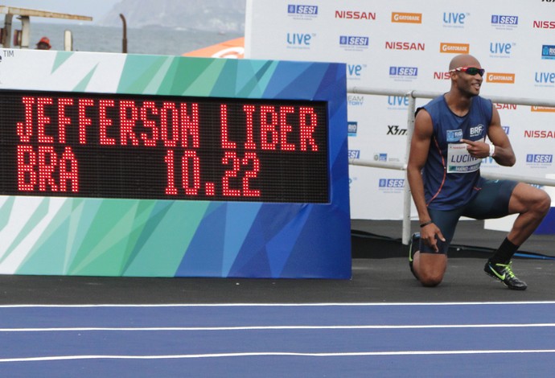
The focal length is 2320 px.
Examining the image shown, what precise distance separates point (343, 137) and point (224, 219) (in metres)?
1.12

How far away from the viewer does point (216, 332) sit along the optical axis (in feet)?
42.8

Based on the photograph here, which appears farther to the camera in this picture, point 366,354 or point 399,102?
point 399,102

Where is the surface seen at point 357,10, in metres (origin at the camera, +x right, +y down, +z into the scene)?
(1.03, -2.29, 29.77)

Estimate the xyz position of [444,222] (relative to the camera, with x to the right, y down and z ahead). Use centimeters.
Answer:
(125, 25, 1744)

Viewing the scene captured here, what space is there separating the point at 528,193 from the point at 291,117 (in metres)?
1.84

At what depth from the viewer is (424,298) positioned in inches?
637

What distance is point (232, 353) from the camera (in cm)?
1174

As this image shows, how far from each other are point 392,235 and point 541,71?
5.93 meters

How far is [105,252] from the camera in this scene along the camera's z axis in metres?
17.1

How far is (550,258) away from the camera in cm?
2186

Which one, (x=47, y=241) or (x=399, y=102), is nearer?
(x=47, y=241)

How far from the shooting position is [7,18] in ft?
192

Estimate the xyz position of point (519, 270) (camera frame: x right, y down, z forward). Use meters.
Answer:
(2.05, 0.69, 19.71)

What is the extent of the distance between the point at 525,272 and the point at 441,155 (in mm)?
2622

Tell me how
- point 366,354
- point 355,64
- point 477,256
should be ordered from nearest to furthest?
point 366,354
point 477,256
point 355,64

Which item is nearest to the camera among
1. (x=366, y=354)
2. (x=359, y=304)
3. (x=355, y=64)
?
(x=366, y=354)

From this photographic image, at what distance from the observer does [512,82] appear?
31049 millimetres

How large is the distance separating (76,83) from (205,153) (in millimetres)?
1084

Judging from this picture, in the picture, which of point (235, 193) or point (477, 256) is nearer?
point (235, 193)

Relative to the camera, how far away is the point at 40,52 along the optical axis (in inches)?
670

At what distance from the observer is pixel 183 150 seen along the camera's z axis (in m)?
17.1

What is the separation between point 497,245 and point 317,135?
24.8 ft
